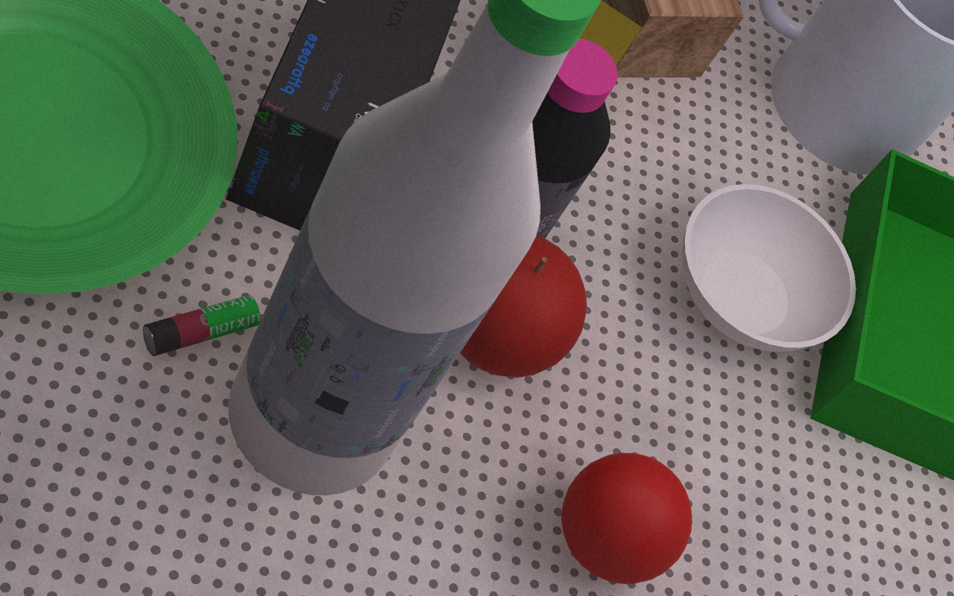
Taking the box at column 332, row 92 as the reference, the bowl at column 767, row 269 is farther away by 12.6cm.
The range from the camera to the bottle at column 402, row 255 is 55.8cm.
The camera depth at the ball at column 627, row 518 is 69.8cm.
The point at column 538, row 121 and the bowl at column 767, row 269 are 18.7cm apart.
The photo places the point at column 312, row 188 at a depth of 74.9cm.
The camera depth at the point at column 88, row 6 is 78.9cm.
A straight line from the ball at column 627, row 518 to the box at column 332, row 92 would be 22.3cm long.
Measured in 3D, the distance from the bottle at column 402, row 255 to the point at column 621, row 185 is 31.7cm.
